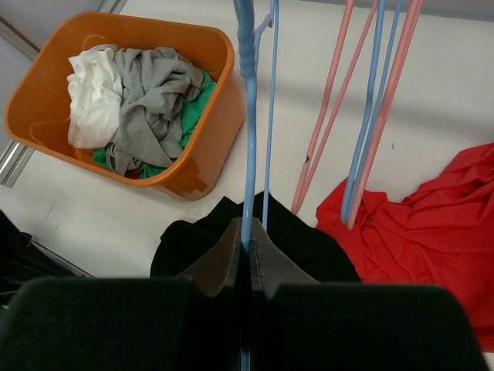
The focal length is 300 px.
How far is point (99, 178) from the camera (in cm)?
63.0
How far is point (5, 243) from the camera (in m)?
0.28
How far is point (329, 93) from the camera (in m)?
0.56
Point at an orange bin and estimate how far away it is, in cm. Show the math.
Position in the image: (38, 110)
Edges: (38, 55), (237, 131)
Size in the image = sqrt((237 - 38)**2 + (131 - 55)**2) = 213 px
Actual size ~ 39.0 cm
Distance = focal length * actual size / size in the image = 300 * 39.0 / 213 = 54.9 cm
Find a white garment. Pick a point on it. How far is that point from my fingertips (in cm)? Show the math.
Where the fingertips would meet: at (245, 225), depth ~ 14.9 cm
White garment: at (95, 85), depth ~ 51.5 cm
Ahead = object depth - fingertip depth = 51.5 - 14.9 = 36.6 cm
Right of the fingertips ~ -26.2 cm
Down from the fingertips ~ -19.7 cm
Total distance = sqrt(ahead**2 + right**2 + down**2) = sqrt(36.6**2 + (-26.2)**2 + (-19.7)**2) = 49.1 cm
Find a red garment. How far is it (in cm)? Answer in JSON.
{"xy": [433, 237], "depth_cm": 41.3}
